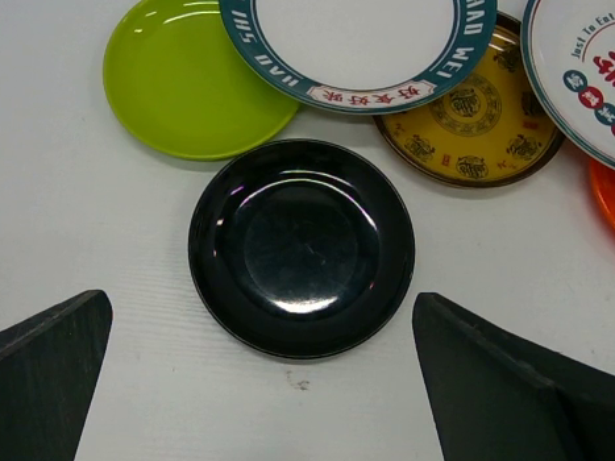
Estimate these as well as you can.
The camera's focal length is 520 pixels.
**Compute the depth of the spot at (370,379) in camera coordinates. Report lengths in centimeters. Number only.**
33.6

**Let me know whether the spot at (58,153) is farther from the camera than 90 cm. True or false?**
false

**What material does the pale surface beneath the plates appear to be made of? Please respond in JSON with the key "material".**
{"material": "painted or laminated wood"}

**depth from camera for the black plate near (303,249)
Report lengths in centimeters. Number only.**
35.0

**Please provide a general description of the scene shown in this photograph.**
Several round plates of various colours, including black, green, yellow and white with teal rims, rest on a pale surface. The black plate lies near the centre, while the others are grouped towards the top and right edges. Two dark gripper fingers extend into view from the lower left and lower right.

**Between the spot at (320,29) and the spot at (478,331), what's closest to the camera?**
spot at (478,331)

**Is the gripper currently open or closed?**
The gripper is open.

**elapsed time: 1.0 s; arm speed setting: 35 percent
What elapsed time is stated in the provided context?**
1.0 s

